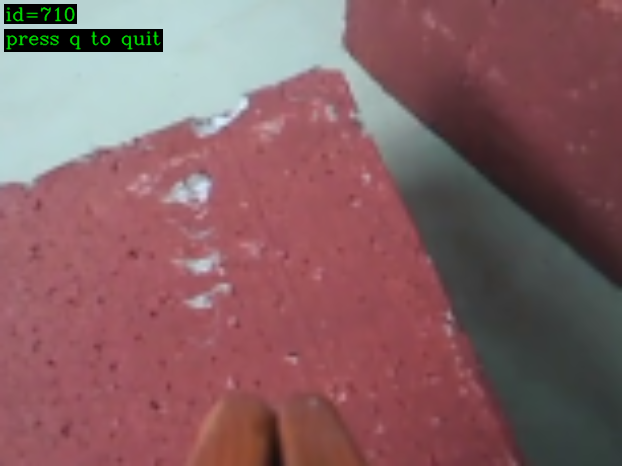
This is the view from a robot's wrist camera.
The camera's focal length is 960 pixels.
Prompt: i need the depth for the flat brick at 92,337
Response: 8.2in

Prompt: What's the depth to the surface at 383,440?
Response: 8.0in

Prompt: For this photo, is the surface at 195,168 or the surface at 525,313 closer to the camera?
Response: the surface at 195,168

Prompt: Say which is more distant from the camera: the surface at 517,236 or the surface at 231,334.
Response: the surface at 517,236

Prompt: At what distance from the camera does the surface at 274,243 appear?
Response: 8.5in

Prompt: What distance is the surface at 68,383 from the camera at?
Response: 8.1in

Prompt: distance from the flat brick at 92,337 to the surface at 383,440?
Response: 2.6in

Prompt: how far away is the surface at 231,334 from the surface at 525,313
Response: 5.3in

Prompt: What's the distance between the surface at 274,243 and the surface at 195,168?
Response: 1.0in

